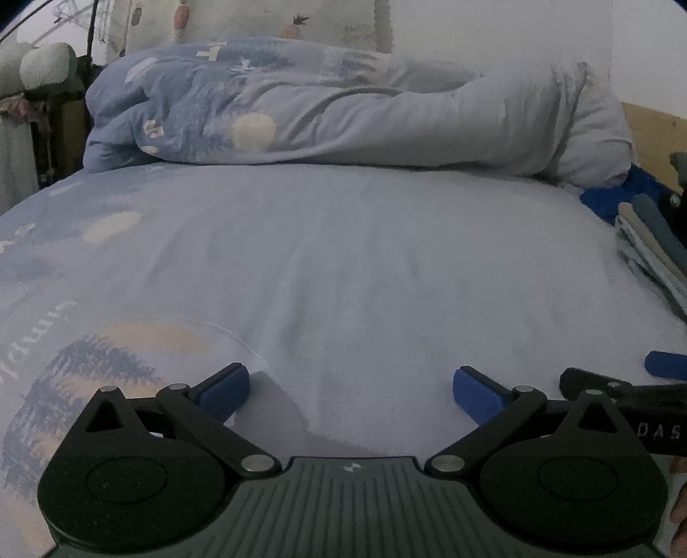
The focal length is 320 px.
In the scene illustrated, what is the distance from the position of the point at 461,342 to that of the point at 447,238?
14.6 cm

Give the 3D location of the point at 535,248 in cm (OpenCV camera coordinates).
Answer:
(19.4, -4.8, 30.3)

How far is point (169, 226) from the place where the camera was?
0.28m

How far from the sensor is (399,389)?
146mm

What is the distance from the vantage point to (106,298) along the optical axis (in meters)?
0.18

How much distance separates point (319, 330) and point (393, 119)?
1.434ft

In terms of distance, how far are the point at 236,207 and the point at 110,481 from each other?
0.32 metres

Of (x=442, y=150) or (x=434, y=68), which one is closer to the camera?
(x=442, y=150)

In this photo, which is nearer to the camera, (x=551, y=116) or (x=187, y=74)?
(x=187, y=74)

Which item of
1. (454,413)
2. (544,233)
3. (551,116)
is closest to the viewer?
(454,413)

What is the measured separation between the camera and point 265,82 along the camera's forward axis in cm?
49.2

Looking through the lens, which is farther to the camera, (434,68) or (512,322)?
(434,68)

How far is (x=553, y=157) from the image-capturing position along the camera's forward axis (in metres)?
0.62

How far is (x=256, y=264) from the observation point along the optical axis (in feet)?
0.76

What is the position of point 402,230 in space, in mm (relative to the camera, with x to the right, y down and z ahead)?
(46, -61, 302)

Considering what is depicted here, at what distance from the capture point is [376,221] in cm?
31.4

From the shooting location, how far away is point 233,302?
0.19 m

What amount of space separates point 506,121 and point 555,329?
1.627ft

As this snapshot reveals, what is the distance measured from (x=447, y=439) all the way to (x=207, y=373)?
0.12 m

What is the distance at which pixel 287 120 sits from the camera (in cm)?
46.7

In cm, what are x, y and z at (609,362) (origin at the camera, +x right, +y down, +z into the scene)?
(17.4, 4.7, 16.4)

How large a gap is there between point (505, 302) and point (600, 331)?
0.09 meters

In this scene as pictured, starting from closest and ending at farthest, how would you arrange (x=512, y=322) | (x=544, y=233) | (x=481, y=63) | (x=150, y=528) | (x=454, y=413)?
(x=150, y=528) → (x=454, y=413) → (x=512, y=322) → (x=544, y=233) → (x=481, y=63)
